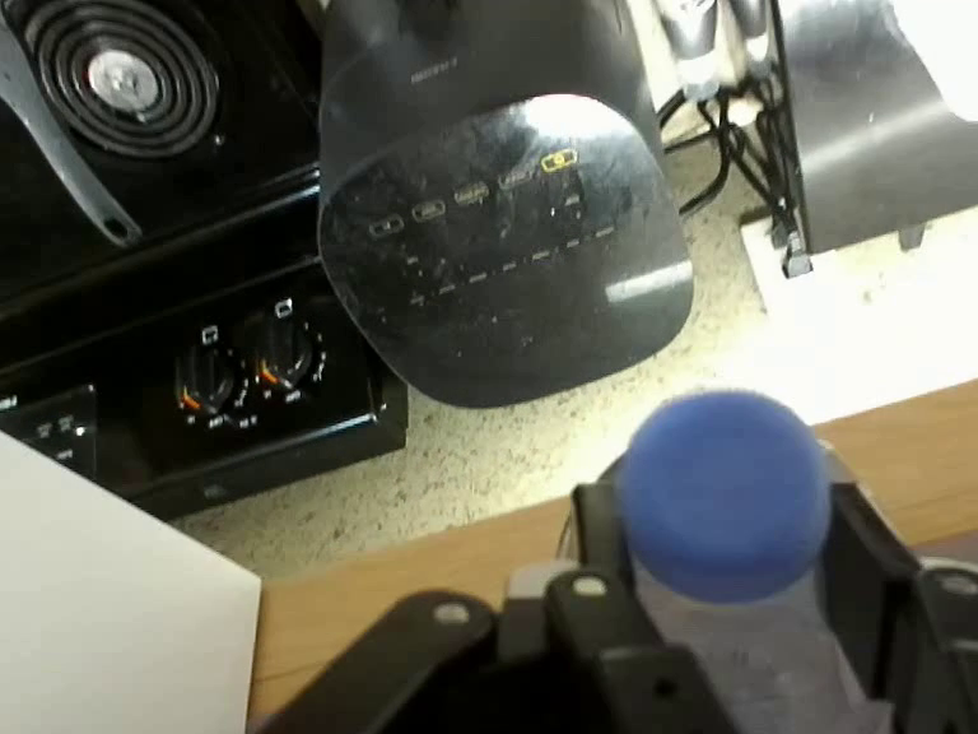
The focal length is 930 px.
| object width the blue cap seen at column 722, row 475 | 3.4 cm. |
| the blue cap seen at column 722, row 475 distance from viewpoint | 15.0 cm. |
